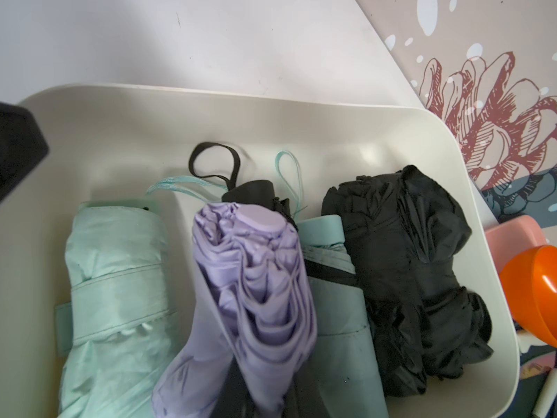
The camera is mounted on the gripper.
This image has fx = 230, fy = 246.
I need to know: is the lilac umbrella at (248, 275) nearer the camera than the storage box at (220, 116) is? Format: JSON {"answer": true}
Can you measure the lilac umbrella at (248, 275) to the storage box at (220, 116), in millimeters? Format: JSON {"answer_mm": 141}
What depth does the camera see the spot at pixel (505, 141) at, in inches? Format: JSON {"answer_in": 14.7}
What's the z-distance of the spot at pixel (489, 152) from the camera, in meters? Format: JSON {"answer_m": 0.393}
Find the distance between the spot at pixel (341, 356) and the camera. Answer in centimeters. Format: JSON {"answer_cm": 18.0}
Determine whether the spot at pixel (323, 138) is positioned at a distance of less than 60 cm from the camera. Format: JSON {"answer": true}
